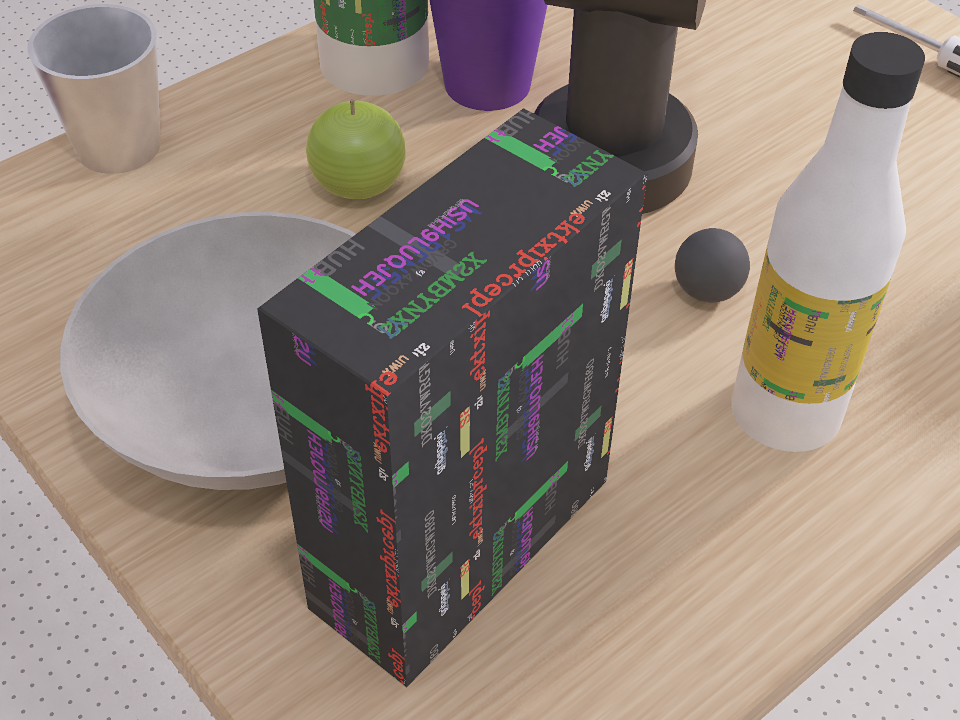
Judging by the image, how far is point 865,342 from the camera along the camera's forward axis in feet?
2.140

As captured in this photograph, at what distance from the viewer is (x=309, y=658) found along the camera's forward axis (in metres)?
0.620

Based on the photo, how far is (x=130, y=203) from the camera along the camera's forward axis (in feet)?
2.715

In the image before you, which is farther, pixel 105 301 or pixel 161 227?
pixel 161 227

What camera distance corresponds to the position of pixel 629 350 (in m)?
0.750

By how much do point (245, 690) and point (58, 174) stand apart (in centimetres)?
39.2

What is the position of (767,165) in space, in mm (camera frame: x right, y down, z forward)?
(185, -125, 857)

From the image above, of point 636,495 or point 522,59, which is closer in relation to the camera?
point 636,495

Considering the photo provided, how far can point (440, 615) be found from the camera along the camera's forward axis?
598 mm

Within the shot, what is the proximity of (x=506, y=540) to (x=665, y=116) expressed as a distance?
0.329 m

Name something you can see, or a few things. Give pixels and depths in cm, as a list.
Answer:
- cup (105, 103): 79.6 cm
- bowl (190, 347): 73.9 cm

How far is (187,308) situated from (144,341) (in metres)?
0.032

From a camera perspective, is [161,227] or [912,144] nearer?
[161,227]

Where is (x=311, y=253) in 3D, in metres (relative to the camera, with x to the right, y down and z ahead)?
(-0.094, -0.060, 0.746)

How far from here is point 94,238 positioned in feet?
2.646

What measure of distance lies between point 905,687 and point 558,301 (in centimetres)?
116.0

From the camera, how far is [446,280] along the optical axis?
490 millimetres

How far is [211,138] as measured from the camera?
34.25 inches
